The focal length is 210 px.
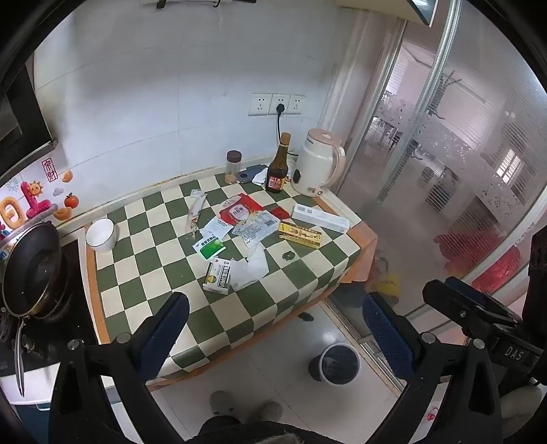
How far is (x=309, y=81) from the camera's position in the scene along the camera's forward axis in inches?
27.30

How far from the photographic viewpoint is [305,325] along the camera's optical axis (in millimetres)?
1230

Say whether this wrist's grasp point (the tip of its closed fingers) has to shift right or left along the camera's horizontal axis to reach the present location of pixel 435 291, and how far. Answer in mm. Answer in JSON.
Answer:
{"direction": "right", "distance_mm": 113}

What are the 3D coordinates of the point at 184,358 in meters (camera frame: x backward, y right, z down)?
(-0.389, -0.213, 0.297)

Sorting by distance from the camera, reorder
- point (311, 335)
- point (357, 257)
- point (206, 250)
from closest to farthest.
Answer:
point (206, 250)
point (357, 257)
point (311, 335)

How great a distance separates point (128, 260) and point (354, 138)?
38.07 inches

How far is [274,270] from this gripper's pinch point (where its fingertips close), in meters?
0.45

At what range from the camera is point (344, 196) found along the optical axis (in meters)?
0.99

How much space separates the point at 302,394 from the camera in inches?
36.91

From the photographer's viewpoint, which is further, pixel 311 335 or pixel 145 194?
pixel 311 335

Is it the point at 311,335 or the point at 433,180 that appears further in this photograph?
the point at 311,335

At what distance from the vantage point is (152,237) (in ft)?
1.84

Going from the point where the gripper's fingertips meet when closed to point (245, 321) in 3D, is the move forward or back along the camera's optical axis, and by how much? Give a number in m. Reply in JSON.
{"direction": "forward", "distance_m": 0.340}

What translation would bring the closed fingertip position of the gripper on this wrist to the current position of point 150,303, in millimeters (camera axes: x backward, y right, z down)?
(-307, -315, 148)

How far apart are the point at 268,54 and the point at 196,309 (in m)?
0.80

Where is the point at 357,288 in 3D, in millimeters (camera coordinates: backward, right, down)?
(-1088, 458, 320)

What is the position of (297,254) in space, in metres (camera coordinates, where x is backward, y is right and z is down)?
(-0.629, 0.065, 0.071)

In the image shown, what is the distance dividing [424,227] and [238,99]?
2.760 ft

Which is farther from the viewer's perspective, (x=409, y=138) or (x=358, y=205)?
(x=358, y=205)

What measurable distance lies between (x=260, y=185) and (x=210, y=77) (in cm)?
45.6

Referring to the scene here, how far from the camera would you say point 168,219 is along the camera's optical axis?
2.019 feet

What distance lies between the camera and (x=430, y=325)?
742 mm

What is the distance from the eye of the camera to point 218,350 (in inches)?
18.62

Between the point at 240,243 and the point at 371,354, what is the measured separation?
4.016ft

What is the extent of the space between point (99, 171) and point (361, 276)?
1075mm

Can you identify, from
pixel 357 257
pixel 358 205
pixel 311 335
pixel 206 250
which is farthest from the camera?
pixel 311 335

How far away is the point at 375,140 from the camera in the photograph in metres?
0.74
